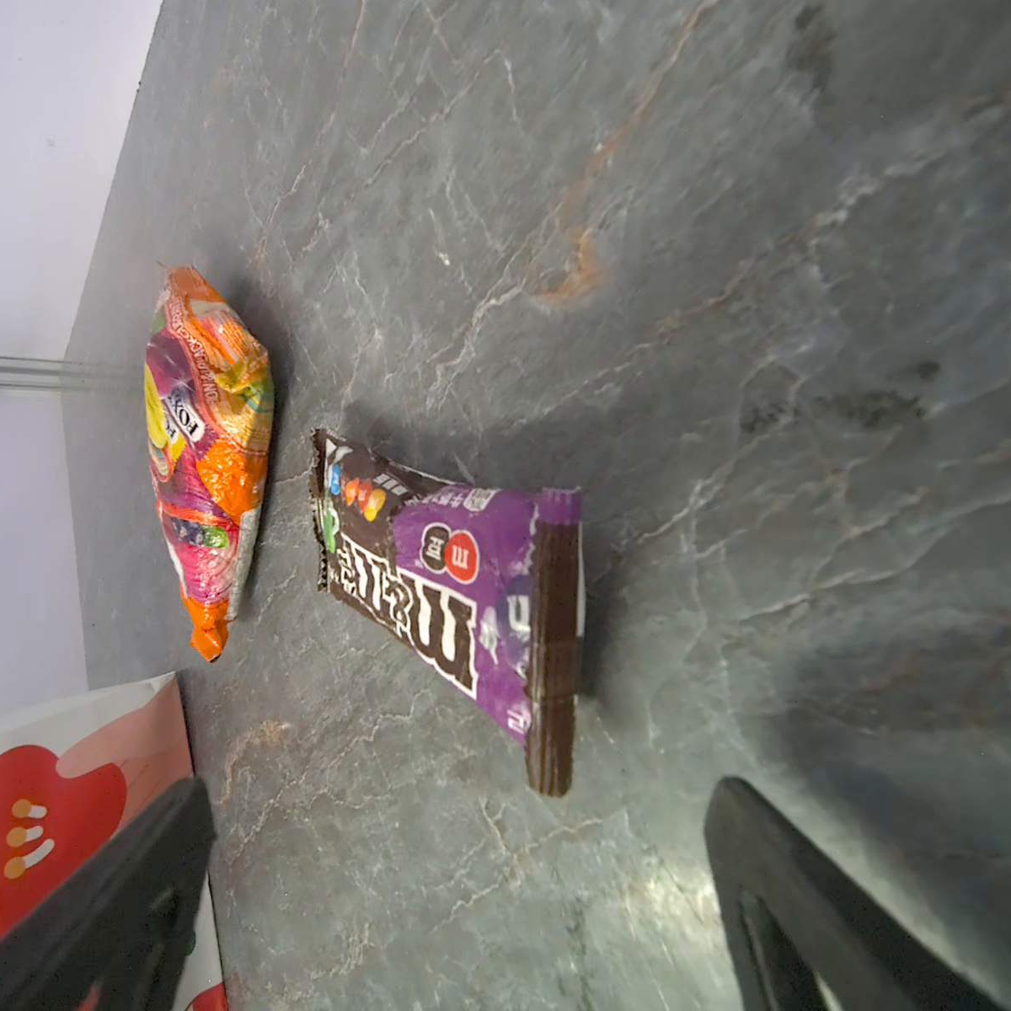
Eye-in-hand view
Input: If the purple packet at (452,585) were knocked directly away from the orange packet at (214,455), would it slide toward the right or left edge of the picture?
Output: right
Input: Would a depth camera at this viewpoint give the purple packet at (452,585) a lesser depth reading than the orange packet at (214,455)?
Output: yes
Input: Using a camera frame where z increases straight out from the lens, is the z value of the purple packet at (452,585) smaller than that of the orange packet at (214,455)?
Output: yes
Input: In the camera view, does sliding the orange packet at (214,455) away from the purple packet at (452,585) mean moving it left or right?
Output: left
